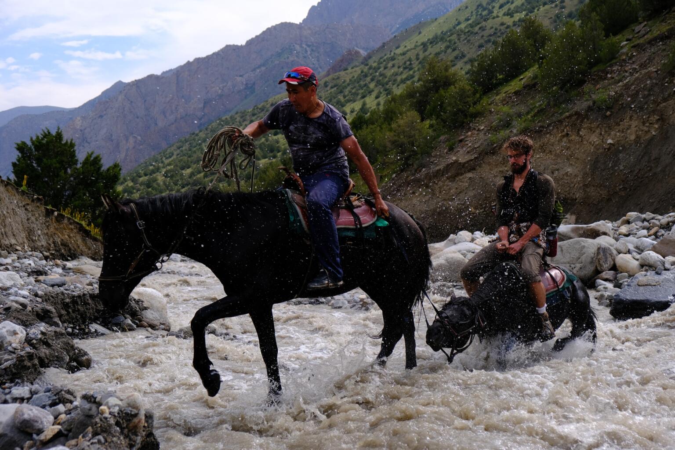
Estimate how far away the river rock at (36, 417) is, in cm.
328.7
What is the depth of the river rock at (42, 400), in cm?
369.7
